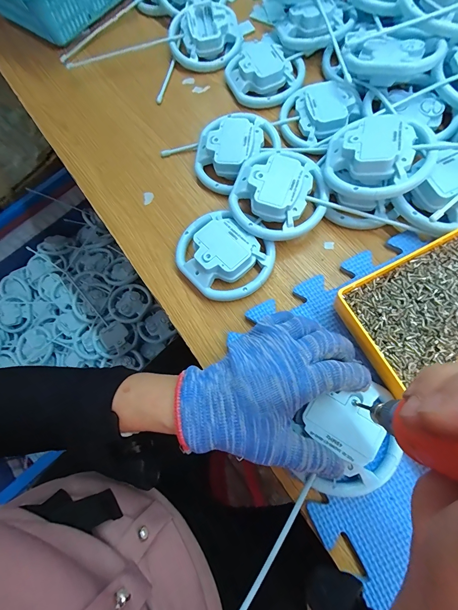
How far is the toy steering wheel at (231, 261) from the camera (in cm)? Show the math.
Edge pixels: (184, 230), (262, 285)
Real size ≈ 10.1 cm
Size in the image = √((262 - 184)² + (285 - 230)²) = 95 px
Focal length ≈ 300 px
Depth = focal length × real size / size in the image = 300 × 10.1 / 95 = 31.9 cm
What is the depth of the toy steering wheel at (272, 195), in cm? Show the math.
Edge pixels: (228, 196), (329, 196)
Real size ≈ 10.7 cm
Size in the image = 329 - 228 = 101 px
Depth = focal length × real size / size in the image = 300 × 10.7 / 101 = 31.8 cm
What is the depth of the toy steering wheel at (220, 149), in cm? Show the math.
Edge pixels: (200, 183), (268, 121)
Real size ≈ 10.9 cm
Size in the image = √((268 - 200)² + (183 - 121)²) = 92 px
Depth = focal length × real size / size in the image = 300 × 10.9 / 92 = 35.5 cm
